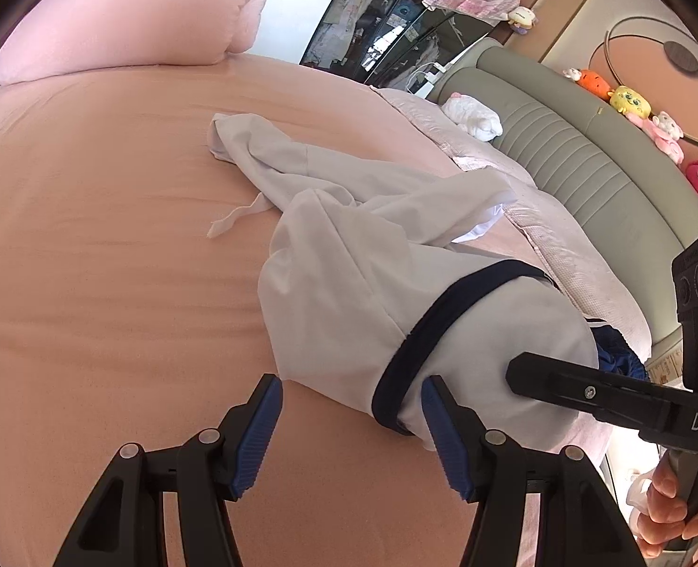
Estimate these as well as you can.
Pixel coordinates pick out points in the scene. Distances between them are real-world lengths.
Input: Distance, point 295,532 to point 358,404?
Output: 72 mm
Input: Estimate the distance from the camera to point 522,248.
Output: 514 mm
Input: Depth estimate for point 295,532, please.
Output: 93 mm
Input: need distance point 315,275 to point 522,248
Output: 539 mm
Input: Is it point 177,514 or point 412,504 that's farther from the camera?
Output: Point 412,504
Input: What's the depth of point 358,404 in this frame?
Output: 132 mm
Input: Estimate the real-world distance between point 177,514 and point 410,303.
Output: 141 mm
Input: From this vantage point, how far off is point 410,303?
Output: 121 mm
